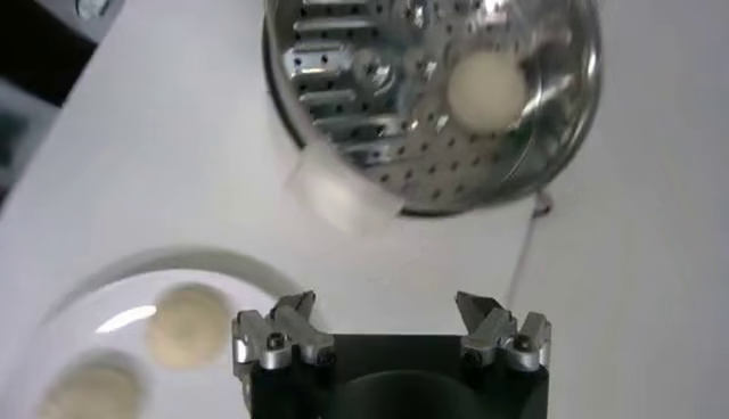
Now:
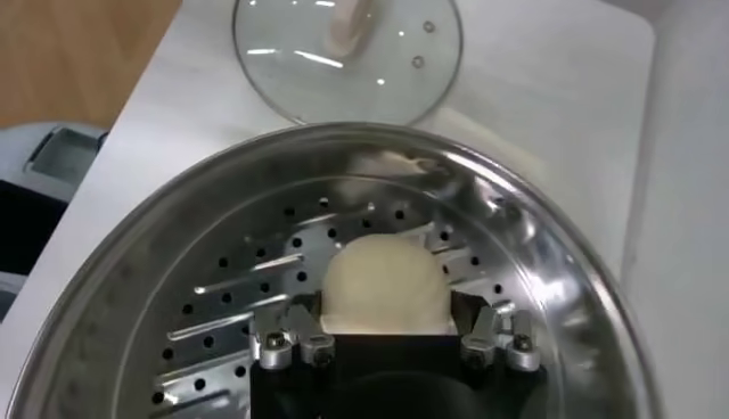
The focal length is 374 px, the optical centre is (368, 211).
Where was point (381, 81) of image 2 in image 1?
out of view
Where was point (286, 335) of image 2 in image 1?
on the gripper
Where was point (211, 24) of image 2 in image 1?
out of view
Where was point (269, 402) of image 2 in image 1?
on the gripper
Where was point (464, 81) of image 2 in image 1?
out of view
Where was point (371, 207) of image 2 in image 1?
out of view
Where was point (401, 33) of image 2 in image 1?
out of view
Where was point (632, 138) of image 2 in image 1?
out of view
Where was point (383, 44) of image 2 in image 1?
out of view
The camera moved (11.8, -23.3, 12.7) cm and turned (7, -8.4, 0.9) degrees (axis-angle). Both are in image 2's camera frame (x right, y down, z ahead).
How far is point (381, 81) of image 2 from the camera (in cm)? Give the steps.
Same point in image 1: out of view, so can't triangulate
Depth ≈ 44.5 cm
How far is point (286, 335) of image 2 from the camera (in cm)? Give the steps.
Same point in image 1: it moves with the camera, so can't triangulate
Depth ≈ 15.7 cm
